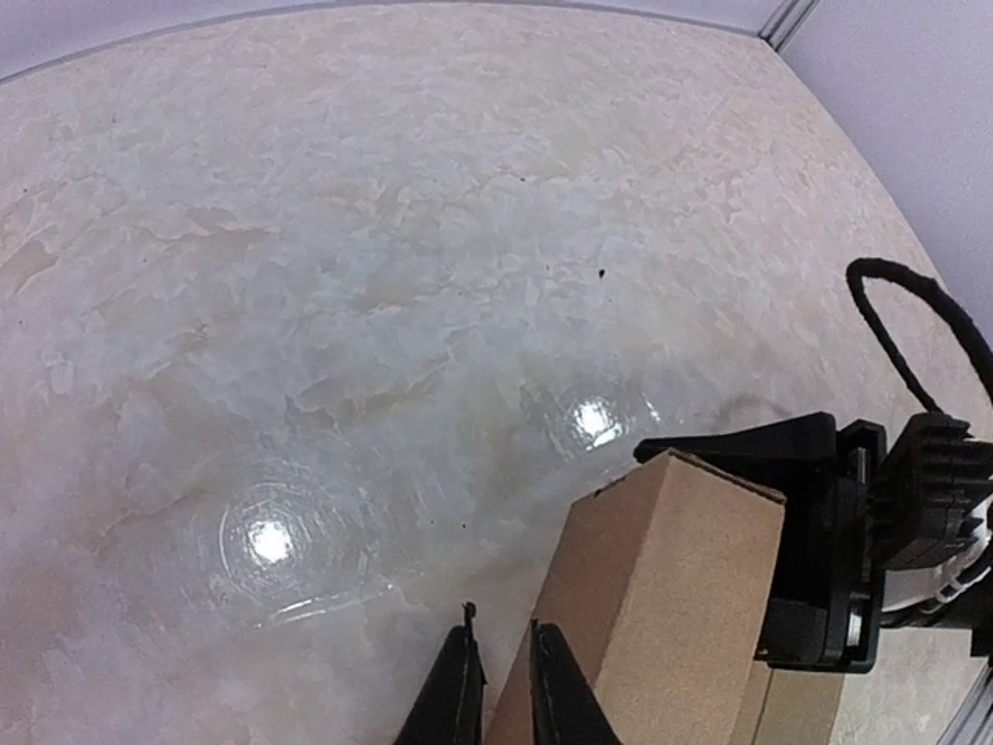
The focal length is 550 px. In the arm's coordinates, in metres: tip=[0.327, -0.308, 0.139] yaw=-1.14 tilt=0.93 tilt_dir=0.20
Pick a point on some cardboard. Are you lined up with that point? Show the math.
Cardboard: at (660, 575)
Where the gripper would land if it went straight down: (412, 628)
Error right in the image ≈ 0.063 m
Error up in the image ≈ 0.015 m
Image right, in the arm's axes = (cos(yaw), sin(yaw)) = (cos(-1.14), sin(-1.14)) = (0.418, -0.909)
Image up, in the arm's axes = (-sin(yaw), cos(yaw)) = (0.909, 0.418)
Move = error right · image right + error up · image up = 0.063 · (0.418, -0.909) + 0.015 · (0.909, 0.418) = (0.040, -0.051) m
Goal = tip + move = (0.327, -0.308) + (0.040, -0.051) = (0.367, -0.359) m
Length of the move = √(0.040² + (-0.051)²) = 0.065 m
Lined up (within 0.02 m)? 0.065 ≥ 0.02, so no
